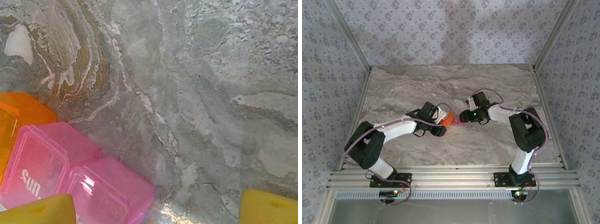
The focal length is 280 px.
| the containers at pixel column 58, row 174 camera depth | 11 cm |
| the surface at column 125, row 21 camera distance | 11 cm |
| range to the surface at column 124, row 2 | 11 cm |
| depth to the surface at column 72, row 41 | 13 cm |
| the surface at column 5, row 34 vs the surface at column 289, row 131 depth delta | 6 cm |
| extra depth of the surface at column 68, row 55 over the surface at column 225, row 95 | 3 cm |
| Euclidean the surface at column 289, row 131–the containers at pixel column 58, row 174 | 8 cm |
